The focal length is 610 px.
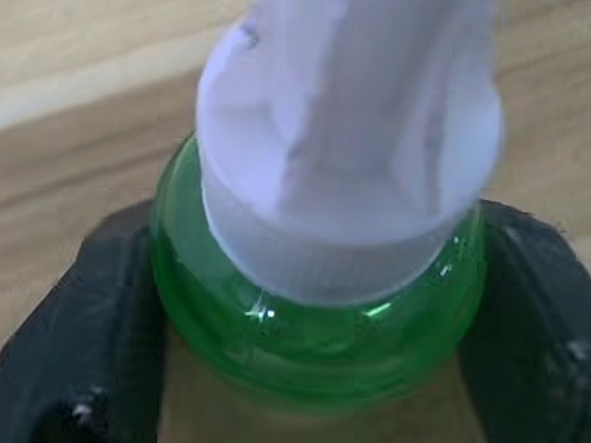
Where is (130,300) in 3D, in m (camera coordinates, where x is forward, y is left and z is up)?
(0.066, 0.018, -0.009)

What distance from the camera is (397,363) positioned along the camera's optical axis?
7.2cm

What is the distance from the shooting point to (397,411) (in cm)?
8.8

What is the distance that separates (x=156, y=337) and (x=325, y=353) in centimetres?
2.1

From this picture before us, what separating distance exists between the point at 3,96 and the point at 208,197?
0.239 ft

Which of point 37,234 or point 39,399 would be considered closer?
point 39,399

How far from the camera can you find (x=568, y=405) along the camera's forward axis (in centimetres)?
6.4

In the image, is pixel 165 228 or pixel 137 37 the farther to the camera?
pixel 137 37

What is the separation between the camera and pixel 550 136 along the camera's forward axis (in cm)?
11.8

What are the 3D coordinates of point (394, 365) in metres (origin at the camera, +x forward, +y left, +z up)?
(0.072, -0.011, -0.016)

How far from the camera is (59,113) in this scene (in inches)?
4.45

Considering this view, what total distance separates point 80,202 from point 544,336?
3.03 inches

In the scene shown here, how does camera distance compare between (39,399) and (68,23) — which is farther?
(68,23)

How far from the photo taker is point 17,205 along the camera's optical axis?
10.4 cm

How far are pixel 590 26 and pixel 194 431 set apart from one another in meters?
0.112

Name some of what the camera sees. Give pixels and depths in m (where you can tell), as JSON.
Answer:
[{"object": "white cap", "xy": [357, 100]}, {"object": "green bottle", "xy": [325, 317], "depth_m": 0.067}]

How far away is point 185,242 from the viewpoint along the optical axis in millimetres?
70

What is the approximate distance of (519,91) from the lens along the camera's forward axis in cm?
11.9
